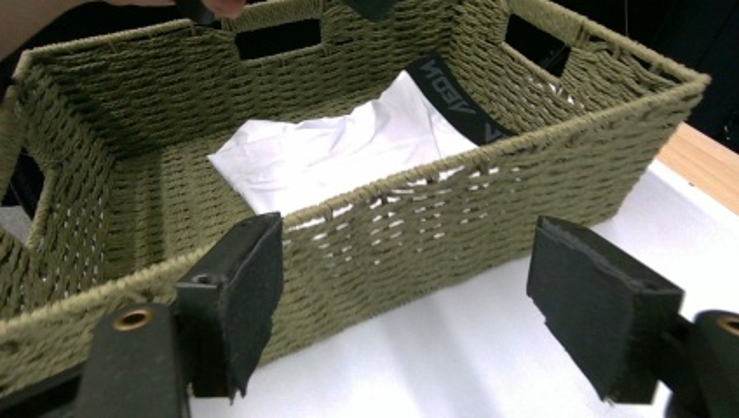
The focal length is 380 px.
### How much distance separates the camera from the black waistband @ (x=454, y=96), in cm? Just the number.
35.4

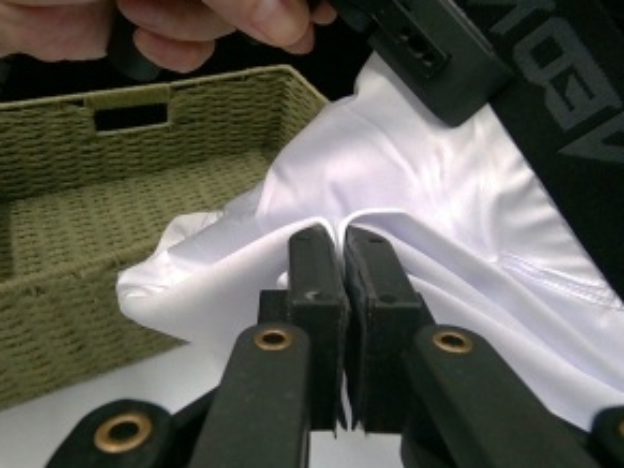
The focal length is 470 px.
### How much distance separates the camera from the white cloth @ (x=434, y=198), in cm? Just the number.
13.6

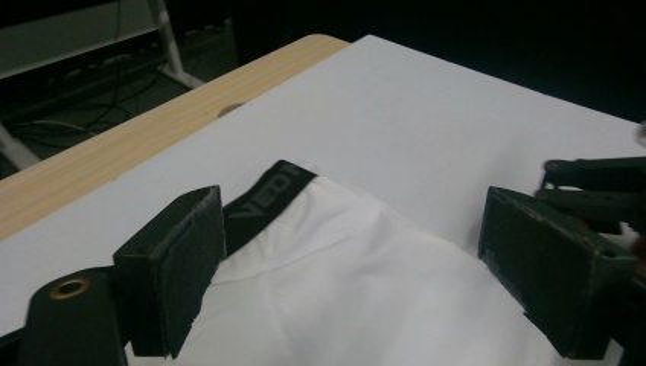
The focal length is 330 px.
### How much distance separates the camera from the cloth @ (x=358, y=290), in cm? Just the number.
20.5

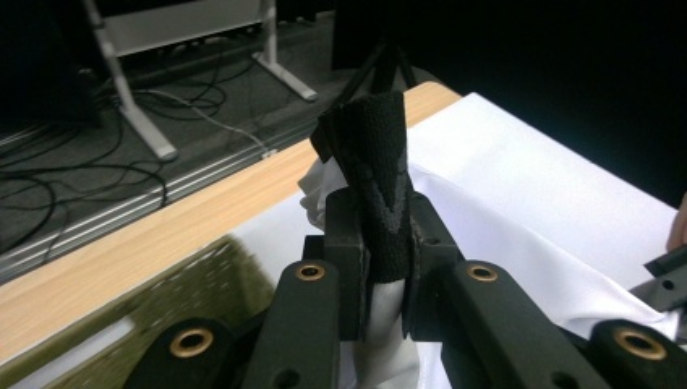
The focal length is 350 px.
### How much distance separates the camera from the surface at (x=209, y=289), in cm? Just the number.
31.5

